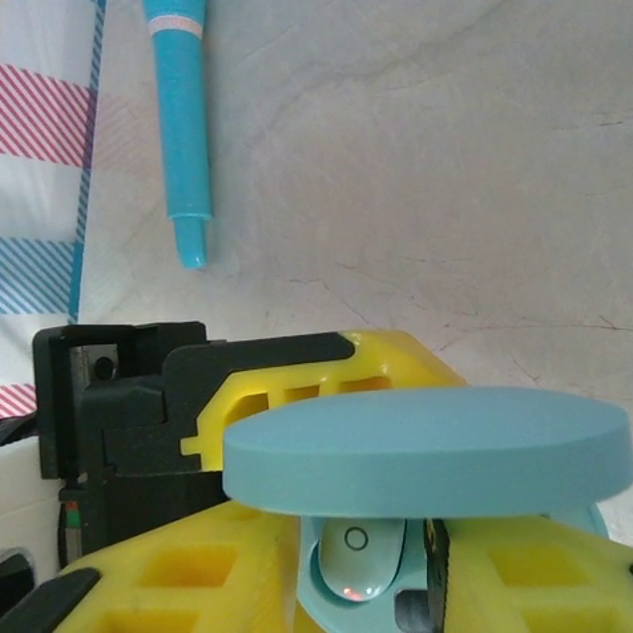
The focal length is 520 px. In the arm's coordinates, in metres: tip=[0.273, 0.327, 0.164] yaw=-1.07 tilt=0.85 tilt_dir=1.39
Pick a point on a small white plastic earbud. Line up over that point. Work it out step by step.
Small white plastic earbud: at (357, 561)
Where the gripper would land: (365, 511)
Error right in the picture: about -0.004 m
Error up in the picture: about -0.011 m
Picture right, in the arm's axes = (cos(yaw), sin(yaw)) = (cos(-1.07), sin(-1.07)) = (0.480, -0.877)
Picture up, in the arm's axes = (-sin(yaw), cos(yaw)) = (0.877, 0.480)
Move = error right * picture right + error up * picture up = -0.004 * (0.480, -0.877) + (-0.011) * (0.877, 0.480) = (-0.012, -0.002) m
Target = tip + move = (0.273, 0.327) + (-0.012, -0.002) = (0.261, 0.325) m
Length of the move = sqrt((-0.012)^2 + (-0.002)^2) = 0.012 m
Lined up to begin with (within 0.02 m)? 0.012 < 0.02, so yes
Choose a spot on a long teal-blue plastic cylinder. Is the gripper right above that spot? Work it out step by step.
Long teal-blue plastic cylinder: at (178, 115)
Where the gripper would land: (365, 511)
Error right in the picture: about -0.272 m
Error up in the picture: about 0.189 m
Picture right, in the arm's axes = (cos(yaw), sin(yaw)) = (cos(-1.07), sin(-1.07)) = (0.480, -0.877)
Picture up, in the arm's axes = (-sin(yaw), cos(yaw)) = (0.877, 0.480)
Move = error right * picture right + error up * picture up = -0.272 * (0.480, -0.877) + 0.189 * (0.877, 0.480) = (0.035, 0.329) m
Target = tip + move = (0.273, 0.327) + (0.035, 0.329) = (0.308, 0.656) m
Length of the move = sqrt(0.035^2 + 0.329^2) = 0.331 m
Lined up (within 0.02 m)? 0.331 >= 0.02, so no
